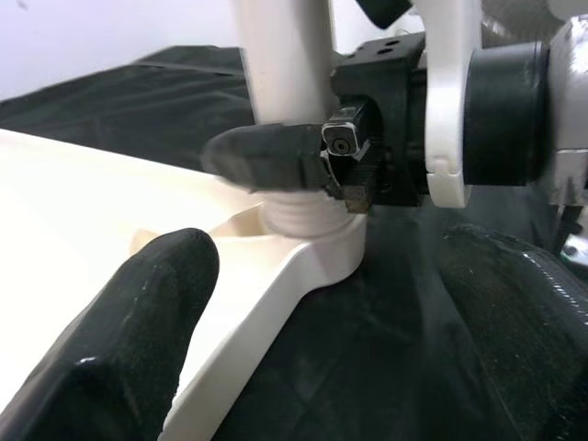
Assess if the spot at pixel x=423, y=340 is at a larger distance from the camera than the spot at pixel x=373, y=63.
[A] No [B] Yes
B
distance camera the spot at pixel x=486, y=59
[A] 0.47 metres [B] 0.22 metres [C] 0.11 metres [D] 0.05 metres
C
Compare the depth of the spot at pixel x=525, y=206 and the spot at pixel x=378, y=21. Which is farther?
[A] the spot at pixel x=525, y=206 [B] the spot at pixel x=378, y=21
A
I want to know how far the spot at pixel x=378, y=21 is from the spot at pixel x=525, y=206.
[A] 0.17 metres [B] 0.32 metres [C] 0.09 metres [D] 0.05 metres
A
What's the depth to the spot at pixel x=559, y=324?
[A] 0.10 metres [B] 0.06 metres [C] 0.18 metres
B
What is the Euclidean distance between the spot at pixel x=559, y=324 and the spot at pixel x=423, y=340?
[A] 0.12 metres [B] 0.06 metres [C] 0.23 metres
A
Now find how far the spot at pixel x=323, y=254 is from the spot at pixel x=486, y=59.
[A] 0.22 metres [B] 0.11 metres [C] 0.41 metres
B
